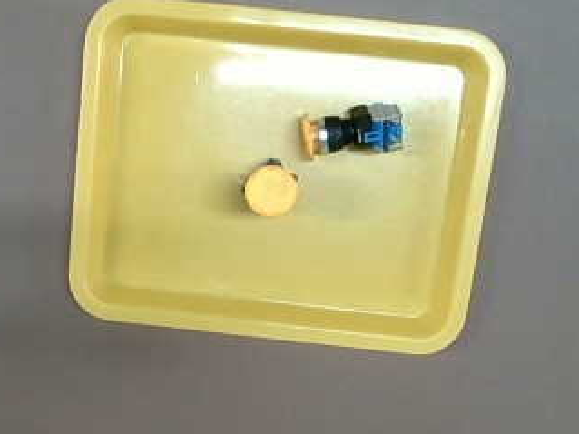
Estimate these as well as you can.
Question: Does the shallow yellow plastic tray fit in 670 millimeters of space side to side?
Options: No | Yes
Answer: Yes

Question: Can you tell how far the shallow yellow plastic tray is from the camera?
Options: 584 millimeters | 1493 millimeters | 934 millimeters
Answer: 584 millimeters

